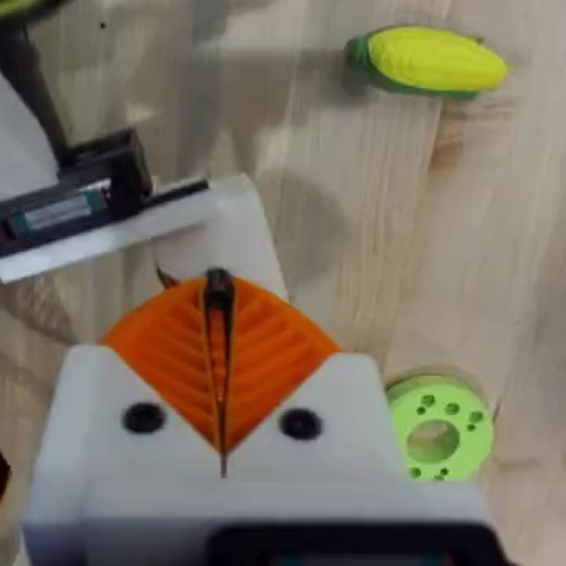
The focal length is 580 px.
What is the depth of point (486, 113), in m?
0.354
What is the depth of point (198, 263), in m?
0.194
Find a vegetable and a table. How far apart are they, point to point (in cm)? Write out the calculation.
Vegetable: pixel (430, 60), depth ≈ 31.3 cm
Table: pixel (516, 189), depth ≈ 37.0 cm
Offset across the image ≈ 9.9 cm
Depth offset = 37.0 - 31.3 = 5.7 cm
Total distance = √(offset across the image² + depth offset²) = √(9.9² + 5.7²) = 11.4 cm
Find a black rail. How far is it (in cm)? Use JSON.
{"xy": [60, 205], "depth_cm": 17.0}
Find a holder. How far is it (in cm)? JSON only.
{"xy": [230, 228], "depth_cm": 18.9}
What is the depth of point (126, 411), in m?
0.141
